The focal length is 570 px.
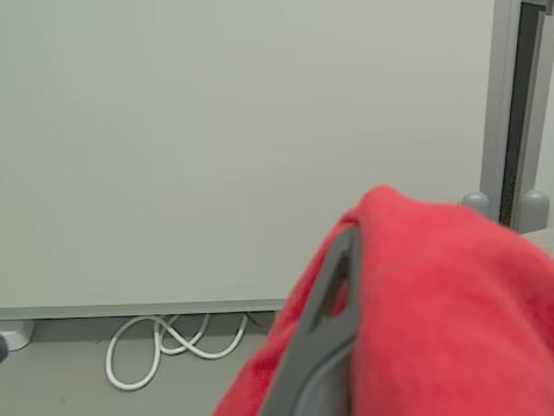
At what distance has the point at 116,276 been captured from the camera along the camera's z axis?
0.840 meters

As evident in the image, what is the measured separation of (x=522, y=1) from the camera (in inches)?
23.91

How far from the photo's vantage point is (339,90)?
676 millimetres

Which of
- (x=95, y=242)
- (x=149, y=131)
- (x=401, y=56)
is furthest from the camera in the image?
(x=95, y=242)

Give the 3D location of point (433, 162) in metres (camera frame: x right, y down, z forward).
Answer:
(0.198, -0.057, 0.702)

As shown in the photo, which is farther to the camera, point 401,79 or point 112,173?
point 112,173

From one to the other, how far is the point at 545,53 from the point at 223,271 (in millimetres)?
509

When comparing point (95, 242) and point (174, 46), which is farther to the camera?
point (95, 242)

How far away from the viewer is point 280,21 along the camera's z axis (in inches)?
25.52

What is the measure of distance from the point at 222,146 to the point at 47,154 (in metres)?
0.217

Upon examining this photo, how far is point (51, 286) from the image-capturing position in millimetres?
862

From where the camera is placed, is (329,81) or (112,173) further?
(112,173)

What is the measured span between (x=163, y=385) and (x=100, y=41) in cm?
45.4

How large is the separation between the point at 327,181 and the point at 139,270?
0.298 metres

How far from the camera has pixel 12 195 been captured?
797 millimetres

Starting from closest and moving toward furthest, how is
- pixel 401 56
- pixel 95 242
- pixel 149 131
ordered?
1. pixel 401 56
2. pixel 149 131
3. pixel 95 242

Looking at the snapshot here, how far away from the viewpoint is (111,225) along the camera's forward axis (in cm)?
80.2

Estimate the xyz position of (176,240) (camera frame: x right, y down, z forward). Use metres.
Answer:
(-0.133, 0.045, 0.801)

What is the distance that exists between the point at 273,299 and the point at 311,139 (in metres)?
0.252

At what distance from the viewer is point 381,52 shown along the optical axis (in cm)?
64.8

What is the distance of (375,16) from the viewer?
631 millimetres

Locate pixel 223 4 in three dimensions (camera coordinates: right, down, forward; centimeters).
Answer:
(-5.7, -22.5, 64.9)

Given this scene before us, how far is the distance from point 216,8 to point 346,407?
0.639 meters
